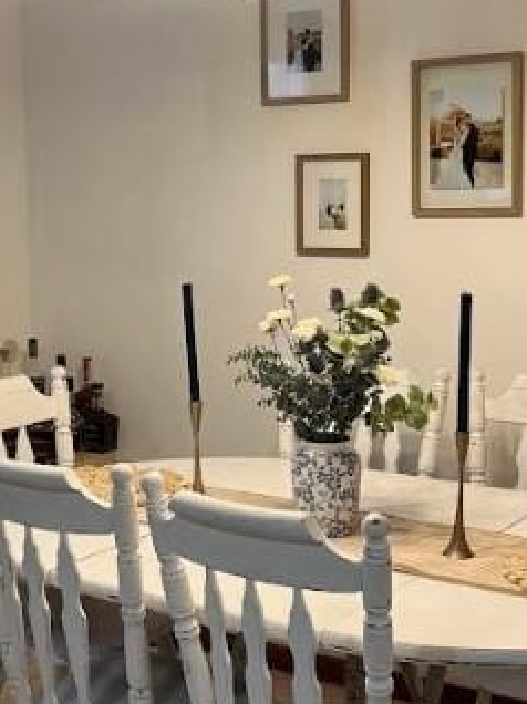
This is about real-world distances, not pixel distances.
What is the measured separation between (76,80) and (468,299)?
223 cm

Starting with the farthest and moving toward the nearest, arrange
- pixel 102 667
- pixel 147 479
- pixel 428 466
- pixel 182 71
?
pixel 182 71
pixel 428 466
pixel 102 667
pixel 147 479

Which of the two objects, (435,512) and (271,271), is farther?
(271,271)

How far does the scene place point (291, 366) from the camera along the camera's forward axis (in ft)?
8.67

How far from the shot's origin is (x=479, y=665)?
204 centimetres

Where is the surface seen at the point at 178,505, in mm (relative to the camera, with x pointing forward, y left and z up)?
(1959, 133, -238)

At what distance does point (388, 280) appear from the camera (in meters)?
3.65

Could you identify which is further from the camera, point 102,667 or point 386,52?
point 386,52

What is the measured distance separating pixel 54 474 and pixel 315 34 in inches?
76.9

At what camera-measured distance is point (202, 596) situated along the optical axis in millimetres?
2342

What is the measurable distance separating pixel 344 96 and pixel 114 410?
52.4 inches

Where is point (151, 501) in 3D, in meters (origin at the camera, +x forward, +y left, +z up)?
(2.01, 0.18, -0.24)

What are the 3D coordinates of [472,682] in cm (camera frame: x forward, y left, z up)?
(229, -38, -60)

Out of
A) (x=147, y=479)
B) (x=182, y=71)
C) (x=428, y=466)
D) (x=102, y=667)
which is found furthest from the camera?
(x=182, y=71)

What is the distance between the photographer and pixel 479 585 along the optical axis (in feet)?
7.55

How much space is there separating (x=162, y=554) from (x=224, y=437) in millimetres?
1942

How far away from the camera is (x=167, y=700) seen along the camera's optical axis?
2.51 meters

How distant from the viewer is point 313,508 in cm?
262

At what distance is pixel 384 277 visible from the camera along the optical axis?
366 centimetres

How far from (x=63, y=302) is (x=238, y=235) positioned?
0.75m

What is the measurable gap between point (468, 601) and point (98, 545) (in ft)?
2.69

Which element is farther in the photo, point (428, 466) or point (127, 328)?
point (127, 328)

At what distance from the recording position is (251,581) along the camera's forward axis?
1.92m
